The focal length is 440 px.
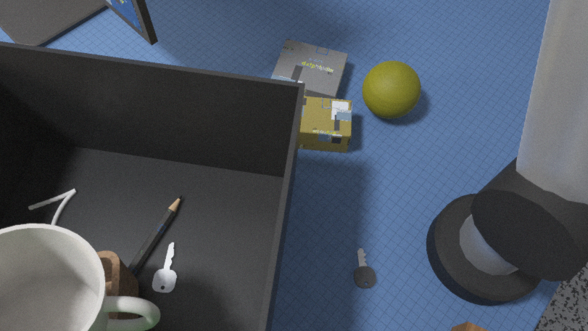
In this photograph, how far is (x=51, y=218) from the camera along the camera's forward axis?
0.459 meters

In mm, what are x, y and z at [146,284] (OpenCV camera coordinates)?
(-146, 118, 433)

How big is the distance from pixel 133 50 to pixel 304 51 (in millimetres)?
223

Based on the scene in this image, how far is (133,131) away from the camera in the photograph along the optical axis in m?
0.447

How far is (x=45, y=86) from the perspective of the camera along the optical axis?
1.293ft

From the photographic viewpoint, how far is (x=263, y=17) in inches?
23.85

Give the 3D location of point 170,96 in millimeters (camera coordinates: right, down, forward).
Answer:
(-107, -60, 381)

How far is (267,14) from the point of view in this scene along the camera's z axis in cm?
60.9

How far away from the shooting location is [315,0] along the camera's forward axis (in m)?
0.625

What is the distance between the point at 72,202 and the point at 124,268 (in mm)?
130

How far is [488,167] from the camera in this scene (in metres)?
0.514

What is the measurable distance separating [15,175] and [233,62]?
0.281 meters

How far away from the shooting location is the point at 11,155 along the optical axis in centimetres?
45.6

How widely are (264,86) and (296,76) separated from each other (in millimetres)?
186

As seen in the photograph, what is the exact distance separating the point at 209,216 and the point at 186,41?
25.0cm

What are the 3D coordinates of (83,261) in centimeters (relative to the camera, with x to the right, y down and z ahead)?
(-15.1, 6.9, 31.4)

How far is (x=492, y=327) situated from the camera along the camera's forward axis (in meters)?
0.433

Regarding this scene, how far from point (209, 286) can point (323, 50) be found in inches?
12.18
